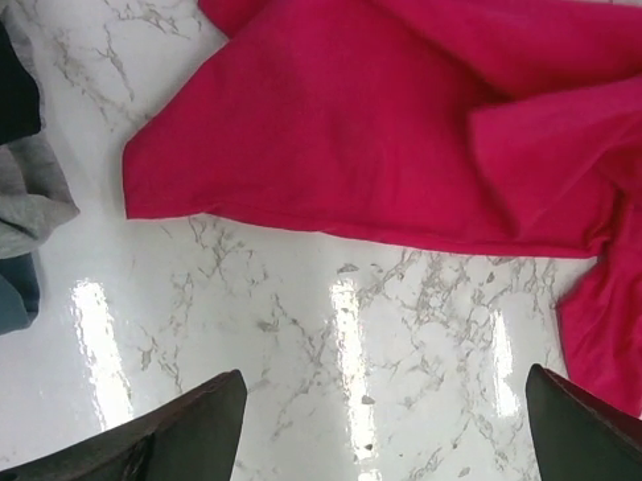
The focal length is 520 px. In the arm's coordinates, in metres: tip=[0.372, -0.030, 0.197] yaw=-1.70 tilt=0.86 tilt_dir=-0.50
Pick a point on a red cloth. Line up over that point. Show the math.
Red cloth: at (490, 126)
Where the gripper would land: (268, 318)
Error right in the image: about 0.133 m
Error up in the image: about 0.119 m
Image right, in the arm's axes = (cos(yaw), sin(yaw)) = (cos(-1.70), sin(-1.70)) = (-0.129, -0.992)
Image up, in the arm's axes = (-sin(yaw), cos(yaw)) = (0.992, -0.129)
Move = error right * image right + error up * image up = 0.133 * (-0.129, -0.992) + 0.119 * (0.992, -0.129) = (0.101, -0.147) m
Target = tip + move = (0.372, -0.030) + (0.101, -0.147) = (0.473, -0.177) m
Distance to move = sqrt(0.101^2 + (-0.147)^2) = 0.178 m
Already lined up (within 0.02 m)? 0.178 >= 0.02, so no
